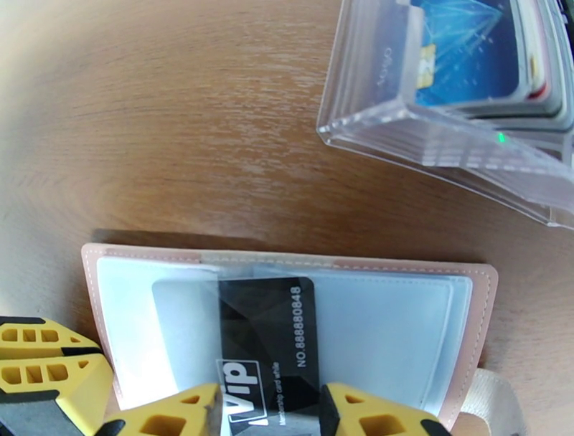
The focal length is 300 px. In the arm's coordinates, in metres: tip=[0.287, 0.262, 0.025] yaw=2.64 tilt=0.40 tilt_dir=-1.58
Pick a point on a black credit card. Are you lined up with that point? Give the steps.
Black credit card: pixel (269, 330)
Spot straight below the gripper: (290, 382)
Error right in the image ≈ -0.007 m
Error up in the image ≈ 0.020 m
Image right, in the arm's axes = (cos(yaw), sin(yaw)) = (cos(2.64), sin(2.64)) = (-0.877, 0.481)
Image up, in the arm's axes = (-sin(yaw), cos(yaw)) = (-0.481, -0.877)
Move = error right × image right + error up × image up = -0.007 × (-0.877, 0.481) + 0.020 × (-0.481, -0.877) = (-0.003, -0.021) m
Goal = tip + move = (0.287, 0.262) + (-0.003, -0.021) = (0.284, 0.241) m
Length of the move = √((-0.003)² + (-0.021)²) = 0.021 m
Lined up (within 0.02 m)? 0.021 ≥ 0.02, so no
